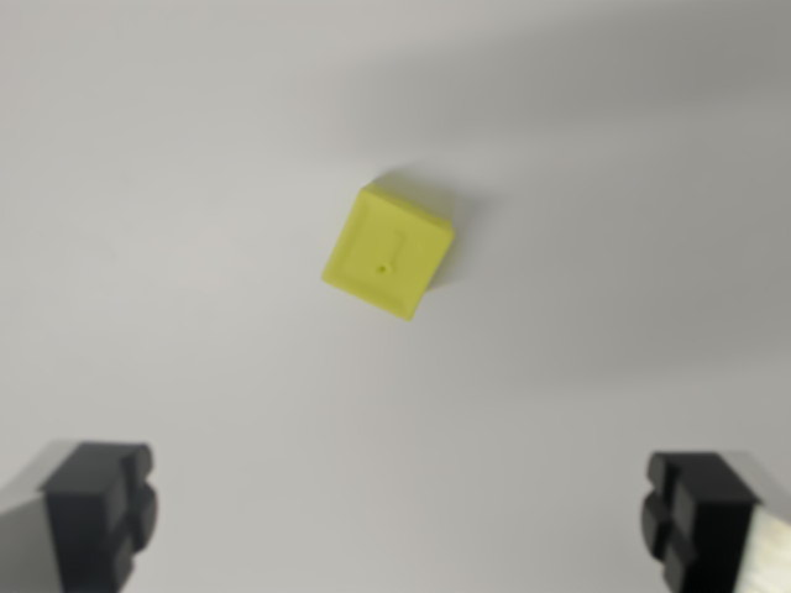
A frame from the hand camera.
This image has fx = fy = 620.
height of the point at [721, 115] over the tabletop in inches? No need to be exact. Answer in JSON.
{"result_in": 0}
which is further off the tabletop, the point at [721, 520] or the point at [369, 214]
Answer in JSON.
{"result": "point at [721, 520]"}
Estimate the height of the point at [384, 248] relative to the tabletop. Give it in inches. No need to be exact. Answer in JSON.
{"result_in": 2}
